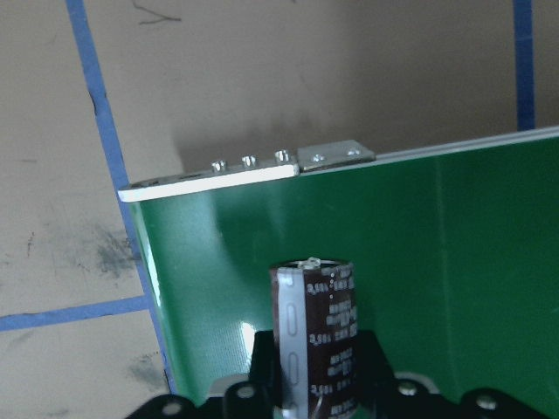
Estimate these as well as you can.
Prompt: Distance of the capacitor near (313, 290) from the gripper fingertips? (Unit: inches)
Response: 1.7

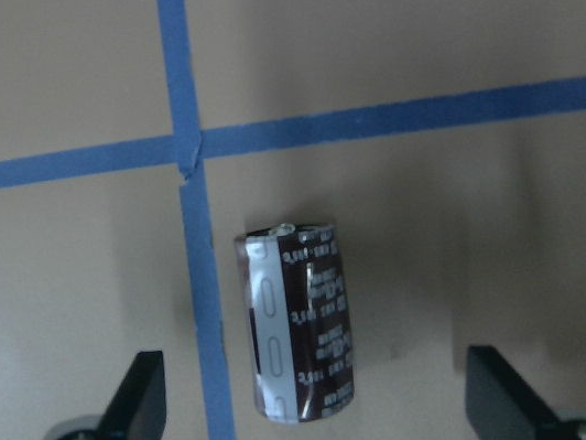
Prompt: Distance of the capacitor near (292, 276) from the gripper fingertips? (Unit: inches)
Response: 1.5

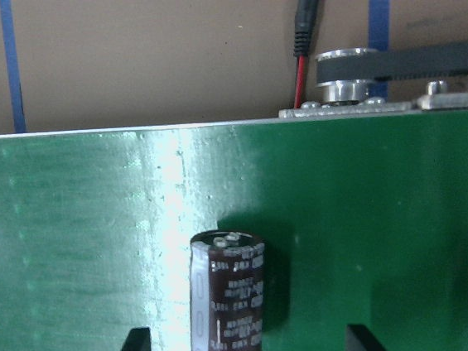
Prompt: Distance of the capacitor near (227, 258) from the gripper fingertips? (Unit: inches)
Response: 1.6

